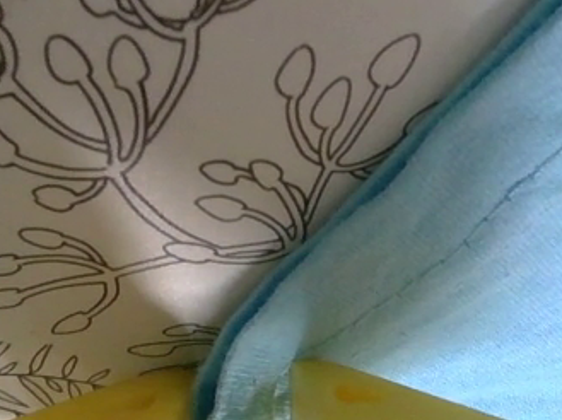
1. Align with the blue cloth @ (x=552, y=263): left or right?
right
